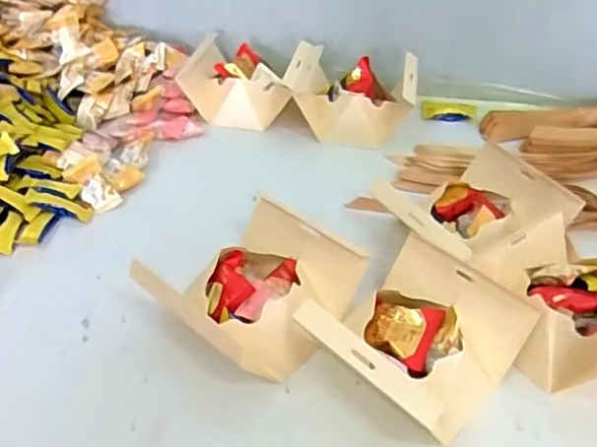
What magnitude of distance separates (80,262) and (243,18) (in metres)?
0.441

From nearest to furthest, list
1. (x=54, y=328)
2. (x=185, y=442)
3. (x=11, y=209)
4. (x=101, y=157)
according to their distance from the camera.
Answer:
1. (x=185, y=442)
2. (x=54, y=328)
3. (x=11, y=209)
4. (x=101, y=157)

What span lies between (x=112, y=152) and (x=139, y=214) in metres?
0.105

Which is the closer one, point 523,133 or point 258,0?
point 523,133

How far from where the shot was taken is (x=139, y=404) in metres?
0.467

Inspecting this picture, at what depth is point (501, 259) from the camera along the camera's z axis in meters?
0.522

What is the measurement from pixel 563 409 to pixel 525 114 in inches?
15.99

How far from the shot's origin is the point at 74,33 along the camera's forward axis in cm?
79.1

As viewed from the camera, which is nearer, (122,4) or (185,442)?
(185,442)

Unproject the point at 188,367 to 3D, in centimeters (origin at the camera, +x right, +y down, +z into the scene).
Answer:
(-9.0, 11.8, 49.6)

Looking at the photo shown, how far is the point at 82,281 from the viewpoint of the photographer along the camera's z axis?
1.849 ft

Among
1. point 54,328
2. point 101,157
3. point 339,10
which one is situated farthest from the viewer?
point 339,10

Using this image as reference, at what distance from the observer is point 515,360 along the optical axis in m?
0.485

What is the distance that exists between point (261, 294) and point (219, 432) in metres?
0.114

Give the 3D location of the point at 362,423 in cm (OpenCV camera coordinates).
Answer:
(4.8, 15.0, 45.4)

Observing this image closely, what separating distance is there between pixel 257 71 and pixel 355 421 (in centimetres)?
48.2

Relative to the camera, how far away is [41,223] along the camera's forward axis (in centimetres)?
61.6

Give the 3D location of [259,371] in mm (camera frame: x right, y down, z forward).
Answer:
(-31, 118, 482)

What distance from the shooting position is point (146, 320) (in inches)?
20.92

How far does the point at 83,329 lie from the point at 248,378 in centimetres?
15.3

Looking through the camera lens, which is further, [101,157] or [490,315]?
[101,157]

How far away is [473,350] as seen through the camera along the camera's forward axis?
1.602 feet

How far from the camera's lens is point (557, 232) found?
55.9 centimetres
